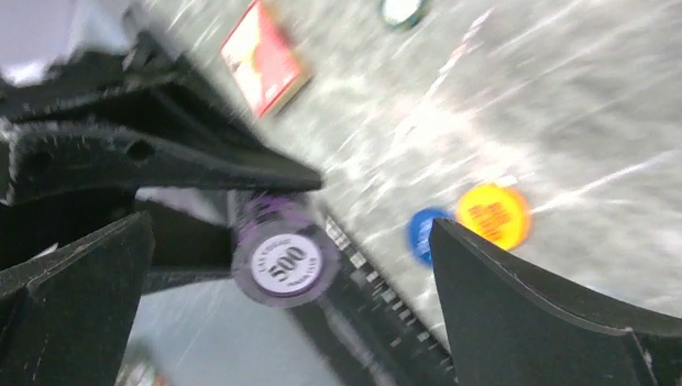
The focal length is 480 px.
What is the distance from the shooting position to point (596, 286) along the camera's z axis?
31.8 cm

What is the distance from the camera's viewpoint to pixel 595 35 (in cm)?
29.1

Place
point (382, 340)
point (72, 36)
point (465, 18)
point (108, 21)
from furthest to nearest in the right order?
point (72, 36)
point (108, 21)
point (382, 340)
point (465, 18)

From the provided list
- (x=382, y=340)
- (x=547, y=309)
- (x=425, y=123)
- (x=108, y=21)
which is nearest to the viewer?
(x=547, y=309)

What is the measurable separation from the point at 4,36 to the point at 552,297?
817 millimetres

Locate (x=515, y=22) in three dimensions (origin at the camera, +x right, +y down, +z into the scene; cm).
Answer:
(11.5, -11.3, 31.8)

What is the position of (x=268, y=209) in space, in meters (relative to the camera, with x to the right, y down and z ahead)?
(-0.027, 0.006, 0.179)

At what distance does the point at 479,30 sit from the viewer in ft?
1.09

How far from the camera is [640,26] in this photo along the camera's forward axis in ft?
0.91

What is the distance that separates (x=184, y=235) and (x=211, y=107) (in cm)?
5.8

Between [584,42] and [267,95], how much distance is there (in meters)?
0.26

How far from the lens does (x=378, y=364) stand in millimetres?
440

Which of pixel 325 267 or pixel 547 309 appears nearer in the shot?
pixel 547 309

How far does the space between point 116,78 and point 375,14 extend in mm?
256

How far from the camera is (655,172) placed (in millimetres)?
287

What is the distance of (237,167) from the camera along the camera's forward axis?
0.18 m

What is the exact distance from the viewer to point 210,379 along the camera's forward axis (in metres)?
0.62

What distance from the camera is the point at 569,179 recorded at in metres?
0.32

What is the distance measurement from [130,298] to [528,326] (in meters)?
0.10

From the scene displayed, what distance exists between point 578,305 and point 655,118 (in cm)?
25.2

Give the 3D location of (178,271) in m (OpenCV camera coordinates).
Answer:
(-0.065, 0.031, 0.187)

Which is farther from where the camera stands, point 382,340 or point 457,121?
point 382,340

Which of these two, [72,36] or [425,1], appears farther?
[72,36]
